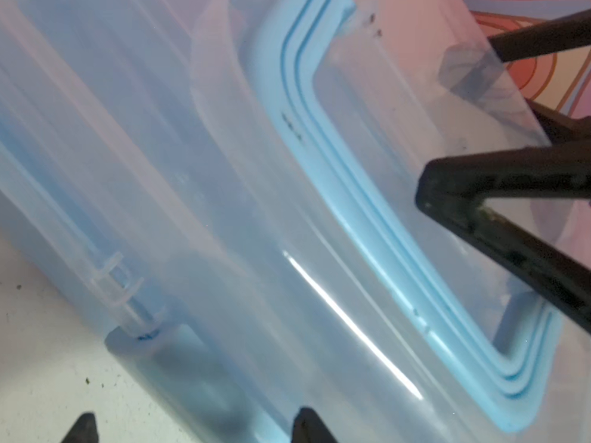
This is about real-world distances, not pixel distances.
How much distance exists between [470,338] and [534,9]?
22.13 inches

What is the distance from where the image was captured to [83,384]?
0.151 metres

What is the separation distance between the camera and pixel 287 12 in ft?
0.283

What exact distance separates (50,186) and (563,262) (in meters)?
0.133

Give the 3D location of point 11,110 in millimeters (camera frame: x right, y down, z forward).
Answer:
(-62, -23, 75)

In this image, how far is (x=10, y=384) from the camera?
132 mm

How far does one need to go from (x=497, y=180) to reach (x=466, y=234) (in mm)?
18

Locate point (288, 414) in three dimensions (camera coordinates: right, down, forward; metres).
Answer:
(-0.003, 0.047, 0.108)

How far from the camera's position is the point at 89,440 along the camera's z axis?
0.259ft

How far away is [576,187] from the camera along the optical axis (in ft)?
0.375

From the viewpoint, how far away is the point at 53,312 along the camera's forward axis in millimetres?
148

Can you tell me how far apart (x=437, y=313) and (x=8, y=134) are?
11.1 cm

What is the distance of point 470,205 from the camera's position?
0.126 m

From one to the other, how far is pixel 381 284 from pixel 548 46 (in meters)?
0.124

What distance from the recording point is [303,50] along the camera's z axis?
3.43 inches

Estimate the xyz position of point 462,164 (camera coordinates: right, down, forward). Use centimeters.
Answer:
(4.2, -1.4, 12.1)

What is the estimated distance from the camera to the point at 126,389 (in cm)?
16.5
